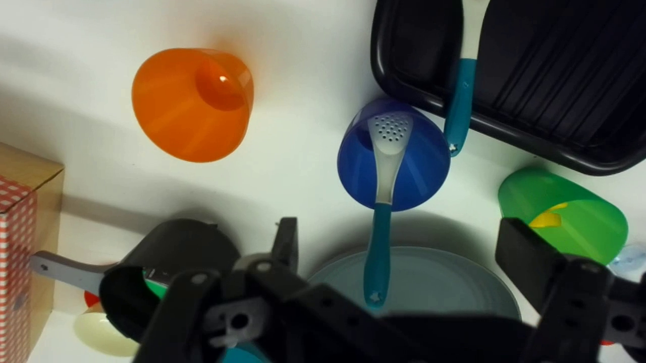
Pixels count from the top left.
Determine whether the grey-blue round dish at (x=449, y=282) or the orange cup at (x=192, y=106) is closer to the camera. The orange cup, I think.
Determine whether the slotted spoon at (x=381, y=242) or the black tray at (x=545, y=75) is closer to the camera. The slotted spoon, I think.
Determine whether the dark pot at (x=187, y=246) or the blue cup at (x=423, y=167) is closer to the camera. The blue cup, I think.
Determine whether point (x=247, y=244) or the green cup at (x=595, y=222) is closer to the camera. The green cup at (x=595, y=222), I think.
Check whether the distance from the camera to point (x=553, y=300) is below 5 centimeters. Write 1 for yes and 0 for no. 0
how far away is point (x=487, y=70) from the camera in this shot Roughly 297 millimeters.
